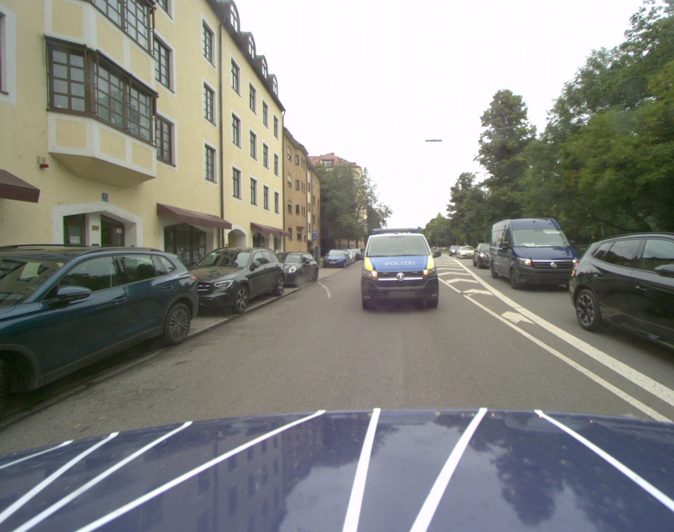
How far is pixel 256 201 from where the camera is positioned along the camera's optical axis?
951 inches

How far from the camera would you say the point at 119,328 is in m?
4.56

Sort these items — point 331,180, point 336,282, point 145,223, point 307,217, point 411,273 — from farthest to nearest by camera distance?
point 331,180 > point 307,217 > point 336,282 > point 145,223 > point 411,273

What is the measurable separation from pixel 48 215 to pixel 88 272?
22.2 ft

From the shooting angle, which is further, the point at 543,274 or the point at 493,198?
the point at 493,198

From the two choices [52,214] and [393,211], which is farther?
[393,211]

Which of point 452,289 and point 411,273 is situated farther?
point 452,289

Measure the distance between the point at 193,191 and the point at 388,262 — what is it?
40.1 feet

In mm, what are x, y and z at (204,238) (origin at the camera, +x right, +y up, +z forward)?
(-6880, 1526, 17828)

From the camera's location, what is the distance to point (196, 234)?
17125 mm

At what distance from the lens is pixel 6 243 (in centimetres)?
841

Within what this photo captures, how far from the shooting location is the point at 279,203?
29.5 metres

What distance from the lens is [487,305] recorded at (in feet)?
26.4

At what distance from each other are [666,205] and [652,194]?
0.90 metres

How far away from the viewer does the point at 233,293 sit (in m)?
7.83

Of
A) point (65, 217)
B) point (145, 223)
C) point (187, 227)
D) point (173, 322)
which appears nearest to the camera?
point (173, 322)

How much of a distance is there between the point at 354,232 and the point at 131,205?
36400 millimetres

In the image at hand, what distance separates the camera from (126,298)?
476 centimetres

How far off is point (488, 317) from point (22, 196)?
10.7 metres

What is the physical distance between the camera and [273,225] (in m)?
27.5

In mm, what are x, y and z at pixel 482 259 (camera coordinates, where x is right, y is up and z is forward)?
(9121, 380, 18458)

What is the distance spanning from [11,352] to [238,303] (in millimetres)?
4792

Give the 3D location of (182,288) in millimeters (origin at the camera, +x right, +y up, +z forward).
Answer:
(-2602, -381, 5869)
